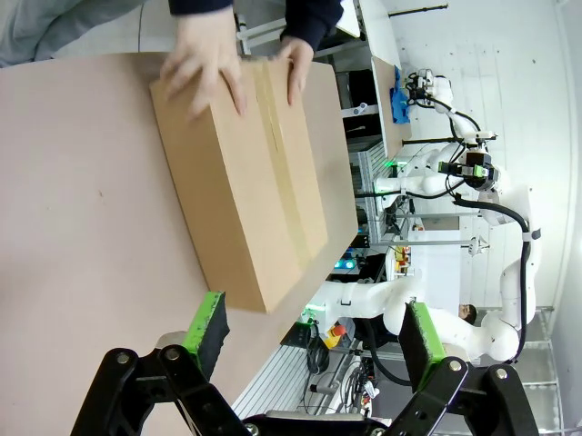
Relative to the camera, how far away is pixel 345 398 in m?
1.140

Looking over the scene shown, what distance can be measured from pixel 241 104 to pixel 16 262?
32.8cm

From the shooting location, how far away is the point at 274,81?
489 millimetres

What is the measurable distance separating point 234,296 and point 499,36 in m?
3.397

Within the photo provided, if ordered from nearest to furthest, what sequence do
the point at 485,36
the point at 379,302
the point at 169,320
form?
the point at 169,320 → the point at 379,302 → the point at 485,36

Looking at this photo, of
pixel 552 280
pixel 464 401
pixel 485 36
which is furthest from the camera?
pixel 552 280

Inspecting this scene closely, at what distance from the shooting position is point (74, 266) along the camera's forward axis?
311 mm

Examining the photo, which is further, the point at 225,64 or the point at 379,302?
the point at 379,302

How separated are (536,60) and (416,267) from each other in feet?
7.937

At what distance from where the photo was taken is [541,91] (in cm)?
235.5

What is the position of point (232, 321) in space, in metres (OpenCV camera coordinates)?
(-0.103, 0.172, 0.557)

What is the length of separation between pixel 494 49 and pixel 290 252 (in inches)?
126.95

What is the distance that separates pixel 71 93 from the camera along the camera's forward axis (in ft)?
0.985

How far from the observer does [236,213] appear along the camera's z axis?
1.361 feet

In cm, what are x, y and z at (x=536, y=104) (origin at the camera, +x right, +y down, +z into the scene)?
(239.4, -115.3, 242.8)

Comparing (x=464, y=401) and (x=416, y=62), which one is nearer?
(x=464, y=401)

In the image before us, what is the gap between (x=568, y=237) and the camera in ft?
8.979

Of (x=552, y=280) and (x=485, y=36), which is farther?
(x=552, y=280)

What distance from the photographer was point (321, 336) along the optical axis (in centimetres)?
113.1

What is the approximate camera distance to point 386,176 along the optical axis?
7.154 ft

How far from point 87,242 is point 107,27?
130.4cm

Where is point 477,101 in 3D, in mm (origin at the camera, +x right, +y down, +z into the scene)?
(1815, -1186, 2701)

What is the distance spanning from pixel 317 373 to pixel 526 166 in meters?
2.980
